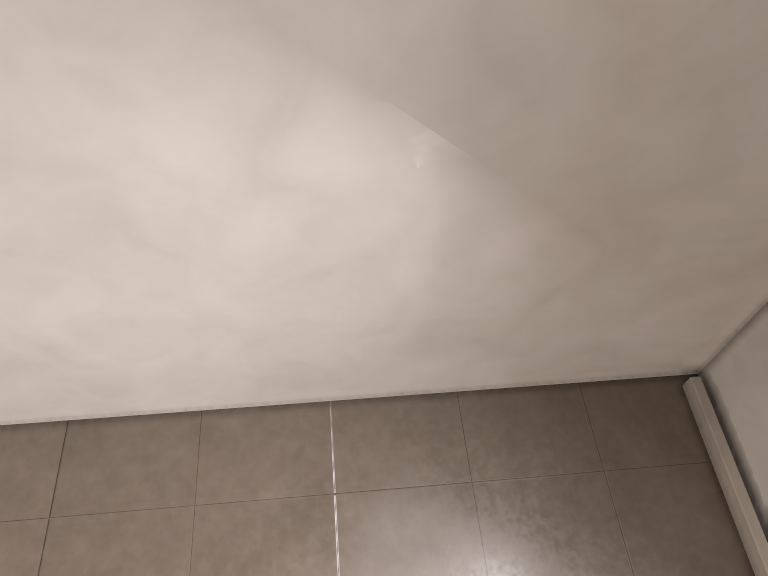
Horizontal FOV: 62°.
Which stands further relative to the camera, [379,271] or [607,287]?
[607,287]

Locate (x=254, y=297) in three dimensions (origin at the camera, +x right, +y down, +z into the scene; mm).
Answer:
(-415, 30, 2048)

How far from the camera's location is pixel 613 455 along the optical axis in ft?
8.711

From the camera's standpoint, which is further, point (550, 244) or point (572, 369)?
point (572, 369)

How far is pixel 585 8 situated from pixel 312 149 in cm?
67.4

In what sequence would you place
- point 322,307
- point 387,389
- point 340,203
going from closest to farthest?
point 340,203 < point 322,307 < point 387,389

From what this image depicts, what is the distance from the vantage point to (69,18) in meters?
1.212

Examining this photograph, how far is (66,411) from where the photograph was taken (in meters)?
2.609

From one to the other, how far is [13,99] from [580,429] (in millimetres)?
2341

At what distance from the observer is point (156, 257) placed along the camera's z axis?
6.016 ft

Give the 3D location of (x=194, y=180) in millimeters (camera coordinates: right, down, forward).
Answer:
(-473, -268, 1594)

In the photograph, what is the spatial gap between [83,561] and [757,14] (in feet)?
8.813

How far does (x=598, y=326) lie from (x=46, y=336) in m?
1.959

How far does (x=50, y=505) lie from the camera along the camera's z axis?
248.5 centimetres

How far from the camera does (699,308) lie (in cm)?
237.7

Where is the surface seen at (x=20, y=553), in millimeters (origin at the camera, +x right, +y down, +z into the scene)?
(-1357, 991, 2385)

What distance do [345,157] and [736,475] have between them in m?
2.064

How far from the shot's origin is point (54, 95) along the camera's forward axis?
135.1 cm

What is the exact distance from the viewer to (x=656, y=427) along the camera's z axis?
272.9 cm

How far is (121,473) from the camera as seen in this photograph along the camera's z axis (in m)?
2.561

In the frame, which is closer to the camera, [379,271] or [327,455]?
[379,271]

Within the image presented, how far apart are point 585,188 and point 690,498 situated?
1.536m

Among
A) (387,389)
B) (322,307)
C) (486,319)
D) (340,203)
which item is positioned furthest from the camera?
(387,389)
